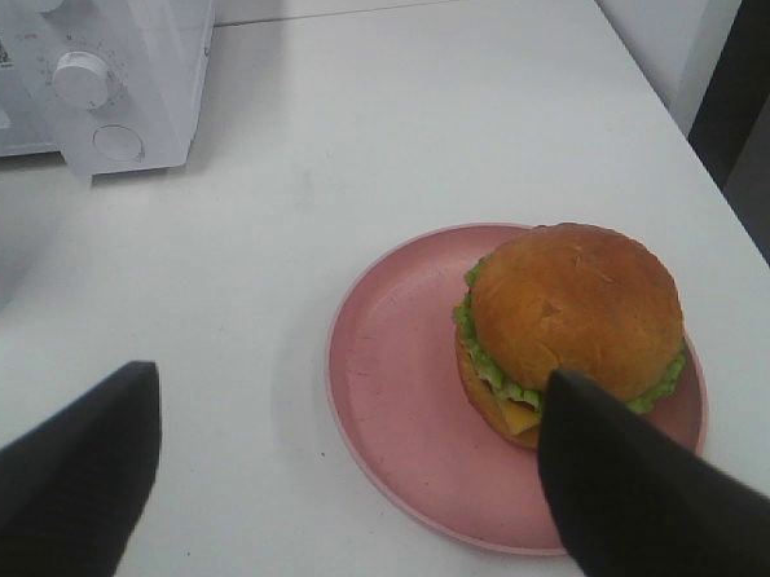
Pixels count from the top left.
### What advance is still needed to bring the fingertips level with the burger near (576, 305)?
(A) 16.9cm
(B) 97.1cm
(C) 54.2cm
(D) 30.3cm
A

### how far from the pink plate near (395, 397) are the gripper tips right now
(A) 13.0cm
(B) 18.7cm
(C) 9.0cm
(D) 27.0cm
D

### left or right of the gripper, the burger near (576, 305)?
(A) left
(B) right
B

